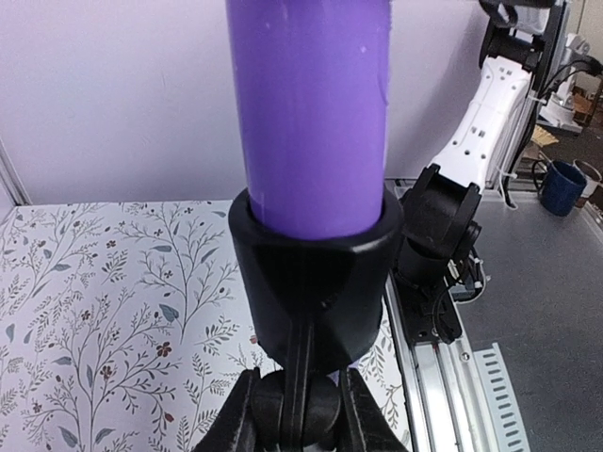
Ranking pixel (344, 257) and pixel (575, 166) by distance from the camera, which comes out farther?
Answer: Looking at pixel (344, 257) and pixel (575, 166), the one further back is pixel (575, 166).
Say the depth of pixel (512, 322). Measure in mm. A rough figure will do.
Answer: The picture puts pixel (512, 322) at a depth of 337 mm.
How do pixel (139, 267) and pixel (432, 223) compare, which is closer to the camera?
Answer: Between pixel (139, 267) and pixel (432, 223), the one that comes first in depth is pixel (432, 223).
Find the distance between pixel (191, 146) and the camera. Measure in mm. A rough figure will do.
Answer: The estimated depth of pixel (191, 146) from the camera is 502 mm.
